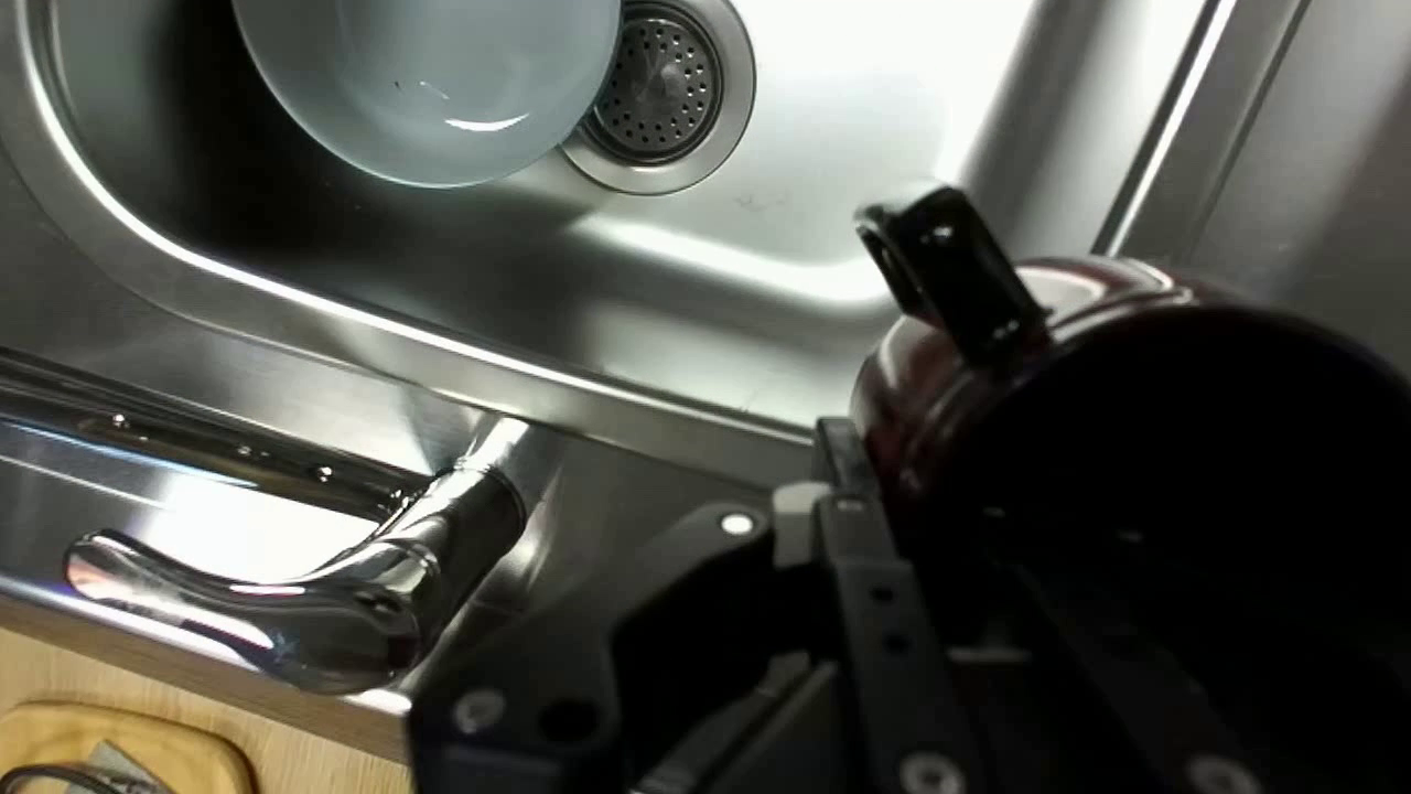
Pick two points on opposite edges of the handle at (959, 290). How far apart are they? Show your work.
Actual size ≈ 3.2 cm
Edge pixels: (902, 206), (1009, 363)
Size in the image = sqrt((1009 - 902)^2 + (363 - 206)^2) = 190 px
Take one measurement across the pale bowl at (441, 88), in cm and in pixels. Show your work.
Actual size ≈ 15.3 cm
Edge pixels: (272, 94), (596, 94)
Size in the image = 596 - 272 = 324 px
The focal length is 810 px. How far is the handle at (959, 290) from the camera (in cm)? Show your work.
Distance from the camera = focal length * actual size / size in the image = 810 * 3.2 / 190 = 13.6 cm
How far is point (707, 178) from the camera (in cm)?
44.5
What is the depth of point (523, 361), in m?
0.32
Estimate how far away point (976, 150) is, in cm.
42.3
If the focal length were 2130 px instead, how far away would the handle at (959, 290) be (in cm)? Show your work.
Distance from the camera = focal length * actual size / size in the image = 2130 * 3.2 / 190 = 35.9 cm
